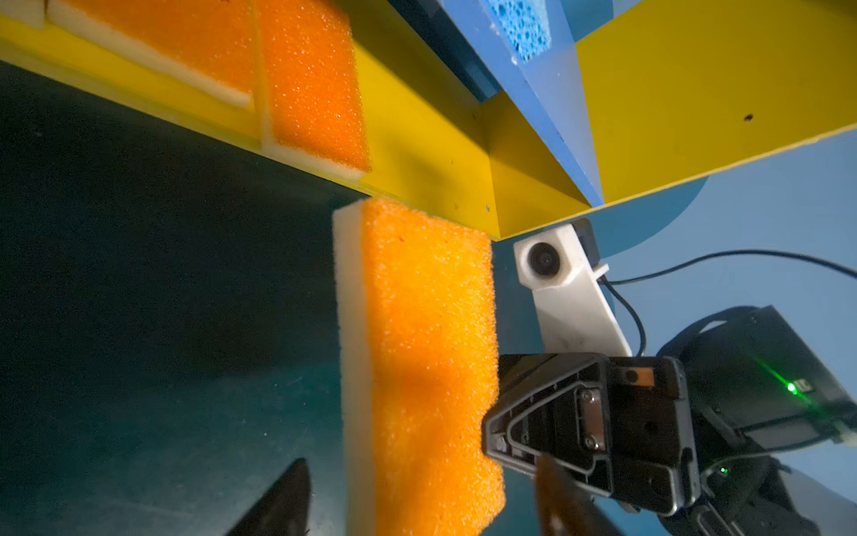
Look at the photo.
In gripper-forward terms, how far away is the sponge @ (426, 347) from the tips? 2.6 centimeters
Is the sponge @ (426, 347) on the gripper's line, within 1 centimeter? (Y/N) N
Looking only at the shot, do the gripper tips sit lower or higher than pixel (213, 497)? higher
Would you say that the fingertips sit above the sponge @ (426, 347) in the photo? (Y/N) N
